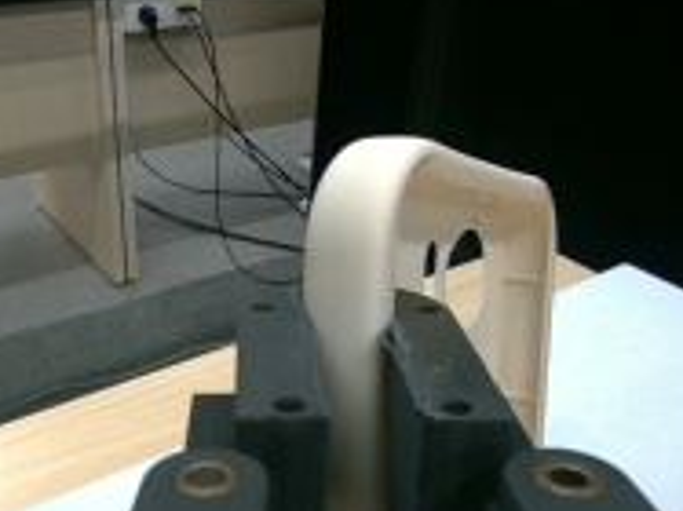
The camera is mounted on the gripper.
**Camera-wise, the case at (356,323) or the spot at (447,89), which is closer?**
case at (356,323)

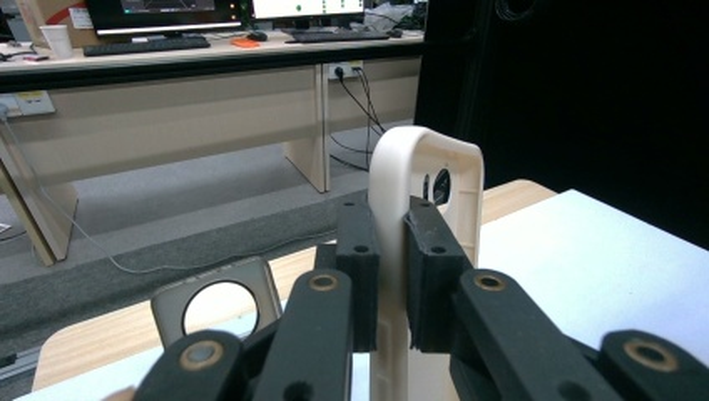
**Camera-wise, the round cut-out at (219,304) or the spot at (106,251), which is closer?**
round cut-out at (219,304)

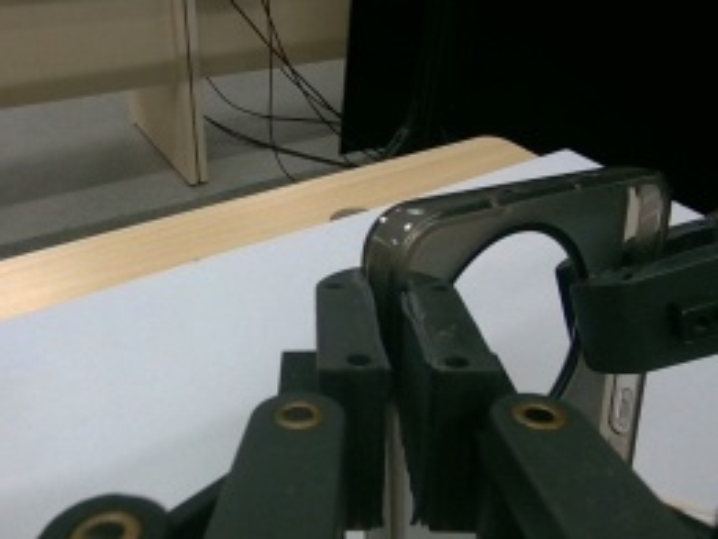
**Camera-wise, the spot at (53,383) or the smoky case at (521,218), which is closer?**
smoky case at (521,218)

